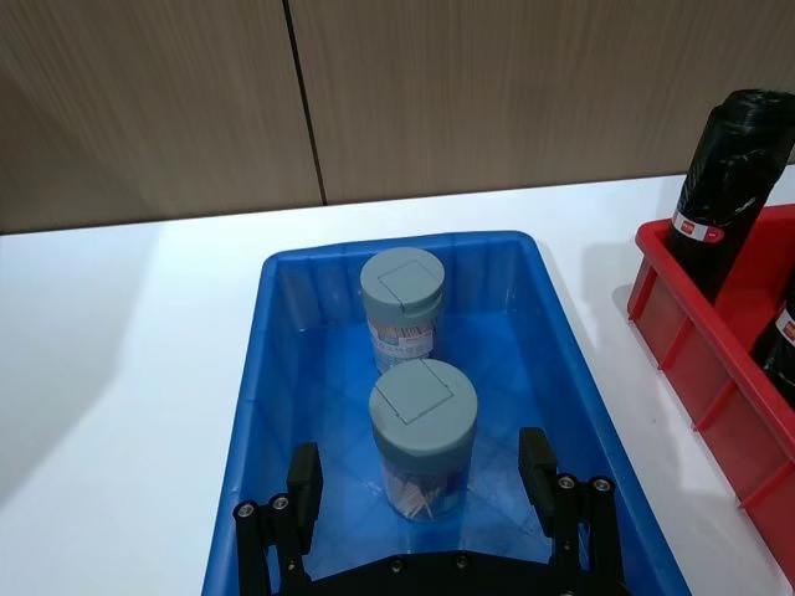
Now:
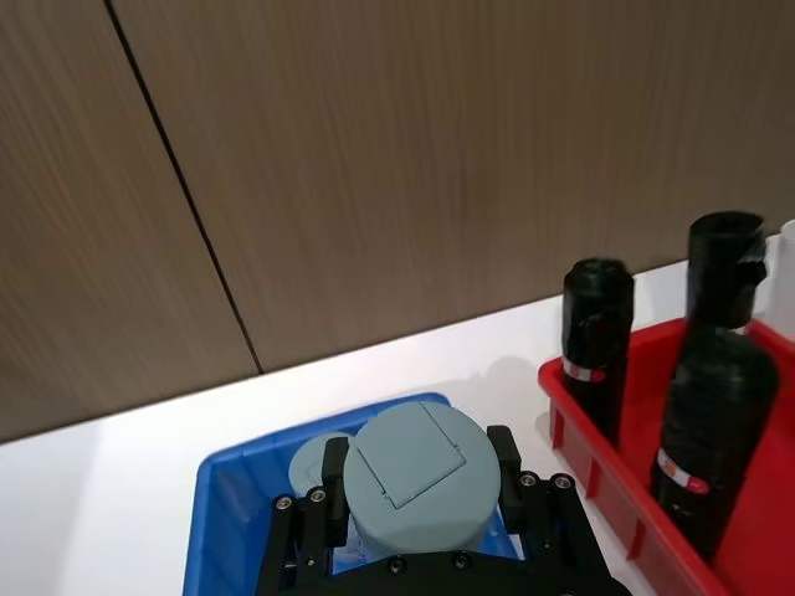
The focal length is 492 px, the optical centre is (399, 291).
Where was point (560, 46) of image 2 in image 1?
out of view
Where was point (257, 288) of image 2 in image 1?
[336, 105]
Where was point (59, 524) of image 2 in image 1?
[120, 305]
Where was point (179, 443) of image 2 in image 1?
[238, 255]
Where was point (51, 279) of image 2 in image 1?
[123, 54]
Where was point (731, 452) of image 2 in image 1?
out of view
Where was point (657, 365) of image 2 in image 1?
[770, 251]
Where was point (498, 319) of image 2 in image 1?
[584, 190]
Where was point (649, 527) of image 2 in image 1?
[746, 392]
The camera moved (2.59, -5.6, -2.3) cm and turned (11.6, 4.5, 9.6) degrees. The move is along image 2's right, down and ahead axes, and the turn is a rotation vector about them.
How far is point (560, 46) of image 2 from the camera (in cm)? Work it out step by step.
Match in image 1: out of view, so can't triangulate
Depth ≈ 41.4 cm
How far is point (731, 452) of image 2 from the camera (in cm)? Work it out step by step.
Match in image 1: out of view, so can't triangulate
Depth ≈ 22.0 cm
